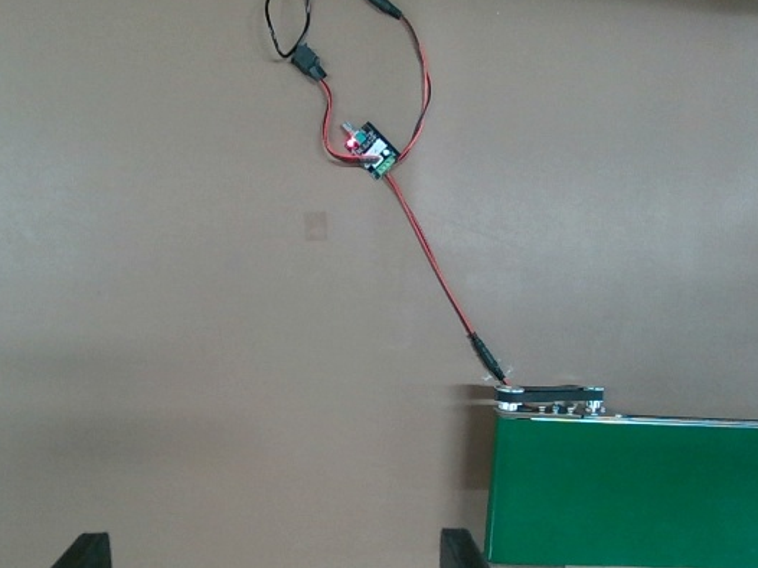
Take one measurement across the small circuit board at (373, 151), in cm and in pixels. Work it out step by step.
True span ≈ 6.5 cm
Opposite edges: (347, 123), (390, 169)
Span in the image = √((390 − 347)² + (169 − 123)²) = 63 px
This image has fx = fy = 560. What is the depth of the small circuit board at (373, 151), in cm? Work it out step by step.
Distance = focal length × true span / span in the image = 560 × 6.5 / 63 = 57.8 cm
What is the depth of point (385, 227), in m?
0.58
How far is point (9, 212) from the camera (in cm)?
57.0
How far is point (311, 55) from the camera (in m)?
0.55
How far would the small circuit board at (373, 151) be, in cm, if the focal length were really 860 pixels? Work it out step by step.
Distance = focal length × true span / span in the image = 860 × 6.5 / 63 = 88.7 cm
